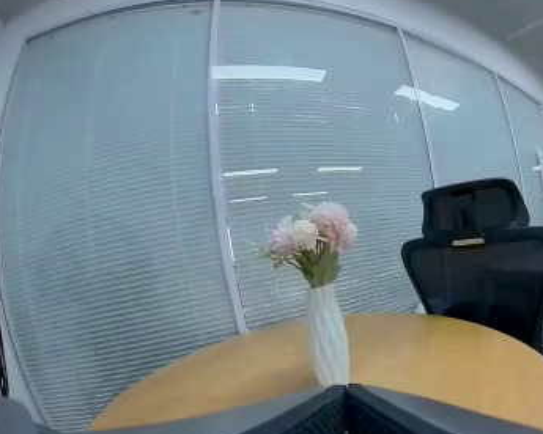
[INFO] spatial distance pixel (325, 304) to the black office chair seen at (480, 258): 52.6 centimeters
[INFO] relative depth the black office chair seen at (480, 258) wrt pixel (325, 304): 13.2 centimeters
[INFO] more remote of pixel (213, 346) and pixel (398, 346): pixel (213, 346)
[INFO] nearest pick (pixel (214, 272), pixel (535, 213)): pixel (214, 272)
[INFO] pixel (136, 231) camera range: 92.4 centimeters
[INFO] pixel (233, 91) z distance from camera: 105.4 centimeters
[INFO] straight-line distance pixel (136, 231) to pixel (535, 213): 286.0 centimeters
